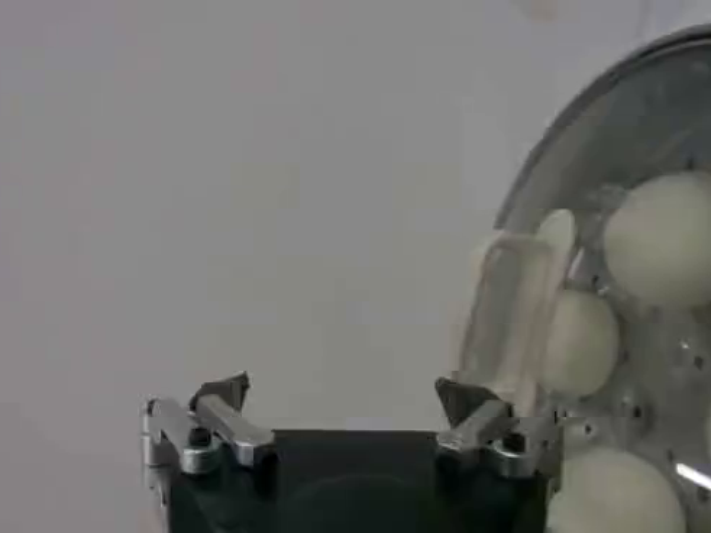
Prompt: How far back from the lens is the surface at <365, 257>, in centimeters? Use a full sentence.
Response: Measured from the camera, the surface at <365, 257> is 61.4 centimeters away.

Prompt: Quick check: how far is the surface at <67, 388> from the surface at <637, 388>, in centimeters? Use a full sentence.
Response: The 3D distance between the surface at <67, 388> and the surface at <637, 388> comes to 61.5 centimeters.

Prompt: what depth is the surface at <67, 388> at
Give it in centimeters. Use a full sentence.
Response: Seen from the camera, the surface at <67, 388> lies at a depth of 58.3 centimeters.

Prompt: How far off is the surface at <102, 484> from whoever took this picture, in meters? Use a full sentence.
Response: The estimated depth of the surface at <102, 484> from the camera is 0.601 meters.

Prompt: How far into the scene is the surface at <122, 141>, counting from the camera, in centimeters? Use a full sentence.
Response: The distance between the lens and the surface at <122, 141> is 56.9 centimeters.

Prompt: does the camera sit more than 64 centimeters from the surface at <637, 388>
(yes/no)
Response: no

